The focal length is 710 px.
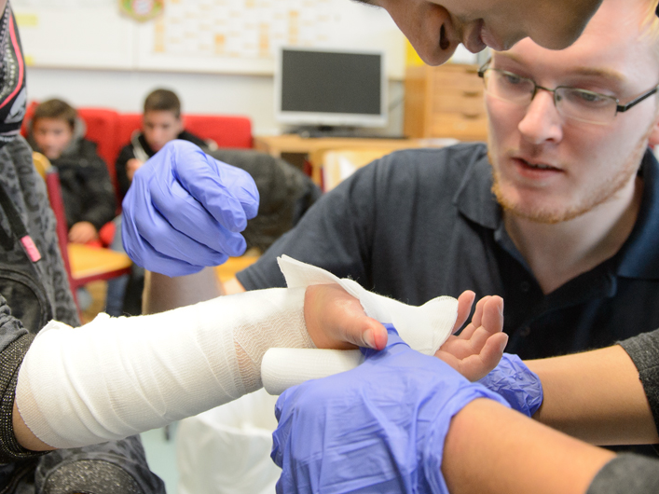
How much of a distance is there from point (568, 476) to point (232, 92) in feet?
14.7

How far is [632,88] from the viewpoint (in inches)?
43.5

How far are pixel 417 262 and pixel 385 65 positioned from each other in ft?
11.9

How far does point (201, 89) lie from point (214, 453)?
346 centimetres

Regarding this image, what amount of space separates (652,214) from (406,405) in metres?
0.75

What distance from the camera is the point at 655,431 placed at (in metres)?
0.85

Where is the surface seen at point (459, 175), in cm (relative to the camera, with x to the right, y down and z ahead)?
(24, -13, 128)

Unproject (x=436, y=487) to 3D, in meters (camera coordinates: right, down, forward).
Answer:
(0.08, 0.18, 0.54)

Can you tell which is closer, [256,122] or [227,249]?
[227,249]

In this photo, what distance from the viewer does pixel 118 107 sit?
4602 mm

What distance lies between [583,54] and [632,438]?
0.57 m

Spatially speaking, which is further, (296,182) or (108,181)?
(108,181)

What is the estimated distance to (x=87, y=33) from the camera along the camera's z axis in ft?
14.7

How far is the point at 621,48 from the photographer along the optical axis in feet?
3.56

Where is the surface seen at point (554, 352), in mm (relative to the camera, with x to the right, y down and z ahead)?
(357, 167, 1127)

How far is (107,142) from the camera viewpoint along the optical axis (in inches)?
168

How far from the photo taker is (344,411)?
61 centimetres

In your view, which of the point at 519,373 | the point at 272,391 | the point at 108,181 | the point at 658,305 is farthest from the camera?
the point at 108,181

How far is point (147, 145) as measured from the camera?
3.98 meters

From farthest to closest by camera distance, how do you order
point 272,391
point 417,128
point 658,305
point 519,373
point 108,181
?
1. point 417,128
2. point 108,181
3. point 658,305
4. point 519,373
5. point 272,391

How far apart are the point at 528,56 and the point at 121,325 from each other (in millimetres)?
742

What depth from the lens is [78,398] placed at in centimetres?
73

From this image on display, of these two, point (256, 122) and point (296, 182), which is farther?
point (256, 122)
